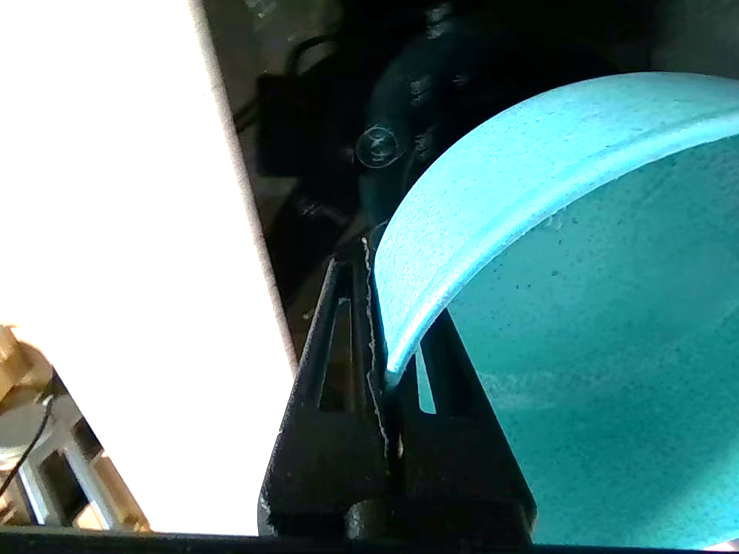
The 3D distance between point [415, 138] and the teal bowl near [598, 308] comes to 91 mm.
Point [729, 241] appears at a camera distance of 168 mm.
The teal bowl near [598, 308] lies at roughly 190 mm from the camera.
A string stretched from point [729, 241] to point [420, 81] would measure 111 mm.
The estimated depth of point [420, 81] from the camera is 173 mm.
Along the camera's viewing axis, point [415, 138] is 182 mm out.
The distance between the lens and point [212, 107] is 168 mm.
